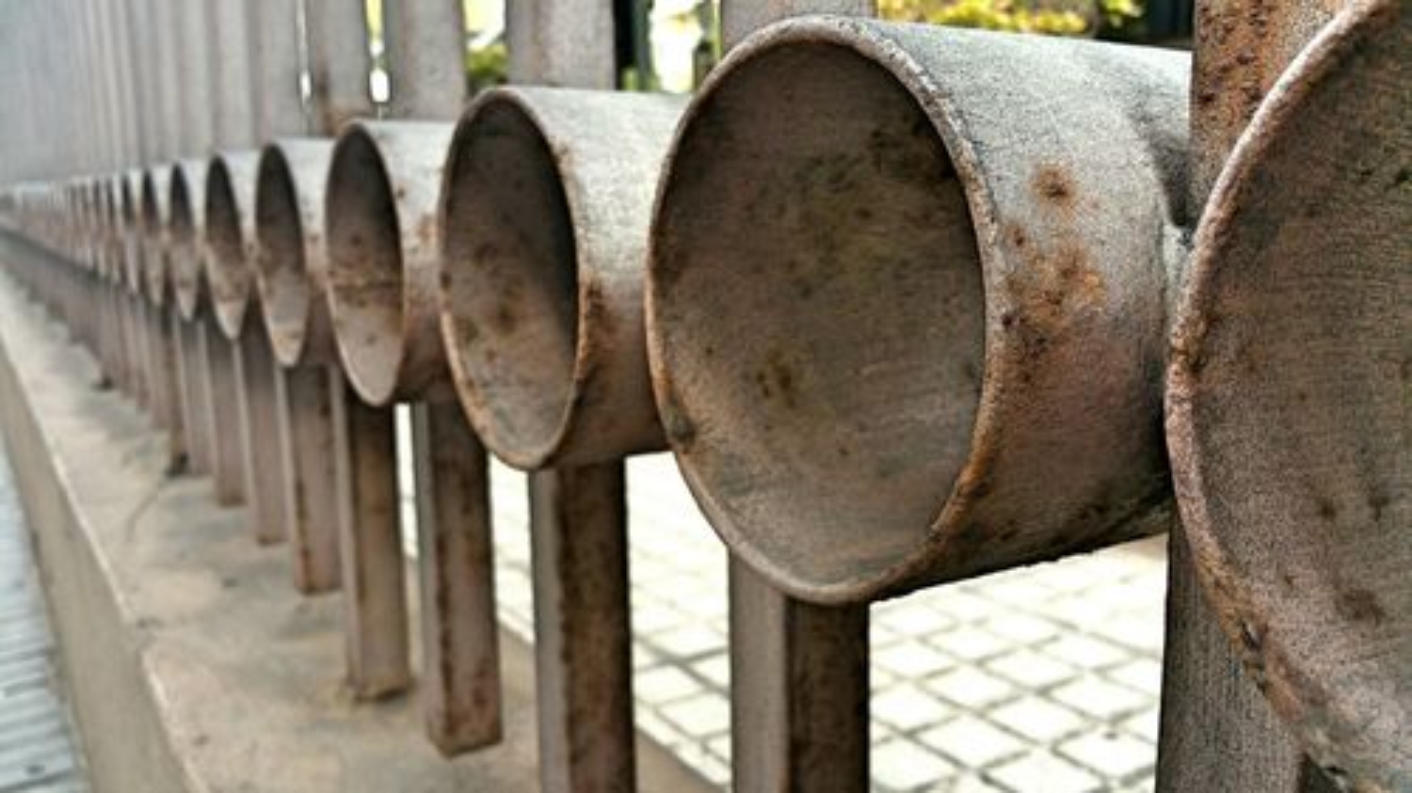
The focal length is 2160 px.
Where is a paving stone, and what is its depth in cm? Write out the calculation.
Pixel: (972, 743)
Endpoints: (919, 737), (1023, 749)
Apparent size = sqrt((1023 - 919)^2 + (749 - 737)^2) = 105 px
Actual size ≈ 10.0 cm
Distance from the camera = focal length * actual size / apparent size = 2160 * 10.0 / 105 = 205.7 cm
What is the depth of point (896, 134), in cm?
98.7
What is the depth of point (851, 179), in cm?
99.8
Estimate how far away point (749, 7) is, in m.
1.041
